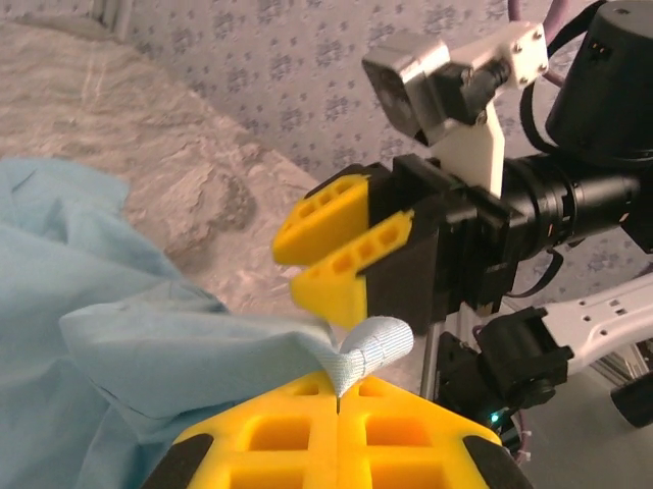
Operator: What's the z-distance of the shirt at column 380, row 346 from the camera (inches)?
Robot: roughly 3.3 inches
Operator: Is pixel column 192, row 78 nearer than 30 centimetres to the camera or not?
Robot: no
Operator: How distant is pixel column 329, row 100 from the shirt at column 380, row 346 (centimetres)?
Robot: roughly 64.6 centimetres
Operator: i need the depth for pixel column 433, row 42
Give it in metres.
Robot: roughly 0.160 metres
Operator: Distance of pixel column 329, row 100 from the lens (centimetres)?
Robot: roughly 67.2 centimetres
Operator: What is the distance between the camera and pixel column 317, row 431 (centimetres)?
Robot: roughly 6.6 centimetres
